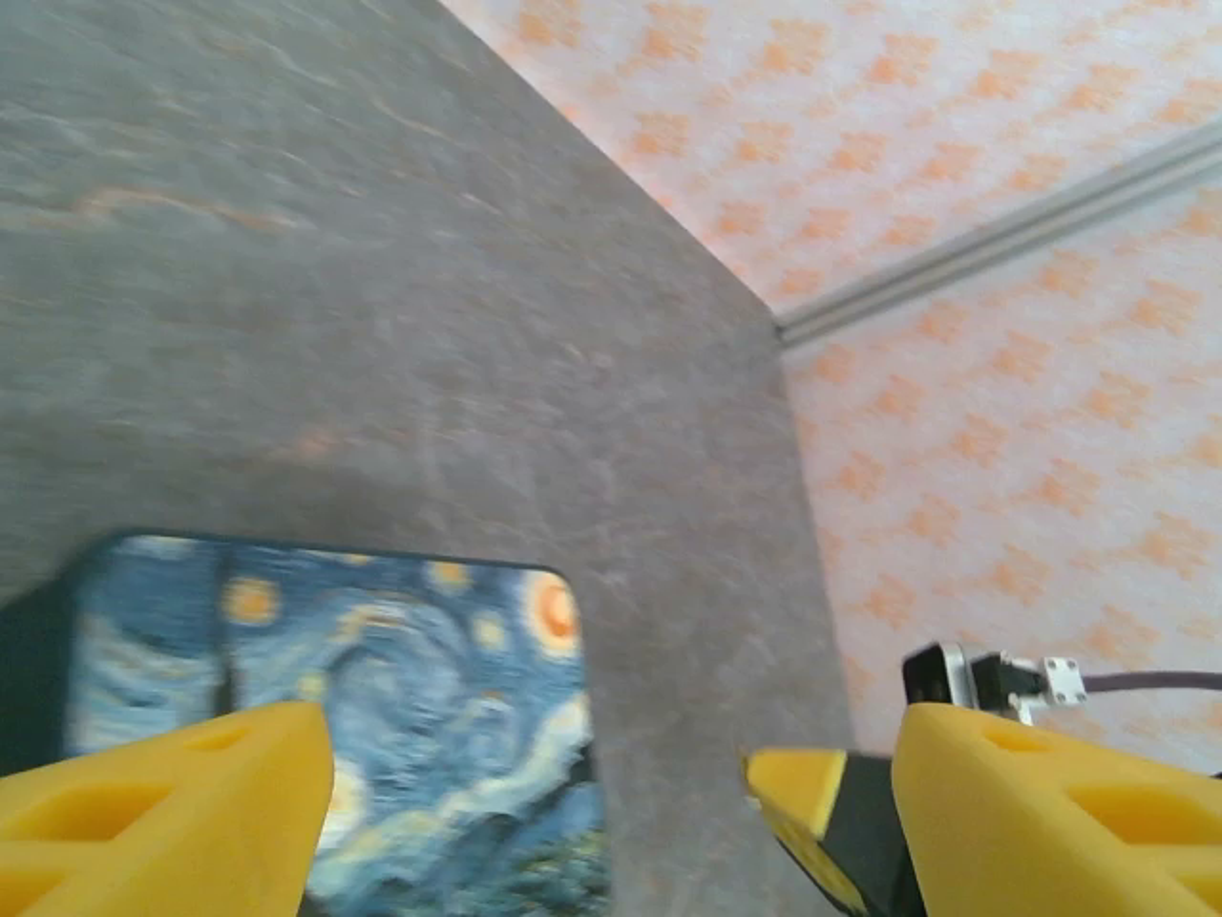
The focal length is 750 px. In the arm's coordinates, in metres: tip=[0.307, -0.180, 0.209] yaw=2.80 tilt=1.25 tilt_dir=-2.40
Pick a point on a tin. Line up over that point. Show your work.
Tin: pixel (382, 660)
Going straight down, the gripper lands at: (1, 828)
Offset right in the image ≈ 0.055 m
Offset up in the image ≈ 0.044 m
Image right, in the arm's axes = (cos(yaw), sin(yaw)) = (cos(2.80), sin(2.80)) = (-0.942, 0.335)
Image up, in the arm's axes = (-sin(yaw), cos(yaw)) = (-0.335, -0.942)
Move = offset right × image right + offset up × image up = 0.055 × (-0.942, 0.335) + 0.044 × (-0.335, -0.942) = (-0.067, -0.023) m
Target = tip + move = (0.307, -0.180) + (-0.067, -0.023) = (0.240, -0.203) m
Length of the move = √((-0.067)² + (-0.023)²) = 0.071 m
Lined up before moving (within 0.02 m)? 0.071 ≥ 0.02, so no
